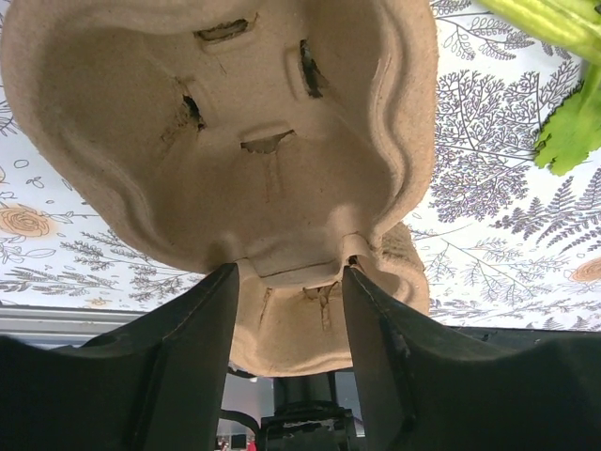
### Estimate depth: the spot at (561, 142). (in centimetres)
19.1 cm

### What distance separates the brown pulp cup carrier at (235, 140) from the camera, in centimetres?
14.6 cm

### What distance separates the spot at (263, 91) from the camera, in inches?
5.3 in

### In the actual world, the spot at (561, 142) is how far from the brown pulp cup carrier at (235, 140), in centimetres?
17.0 cm

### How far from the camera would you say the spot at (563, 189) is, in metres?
0.224 m

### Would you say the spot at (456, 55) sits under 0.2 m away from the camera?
yes

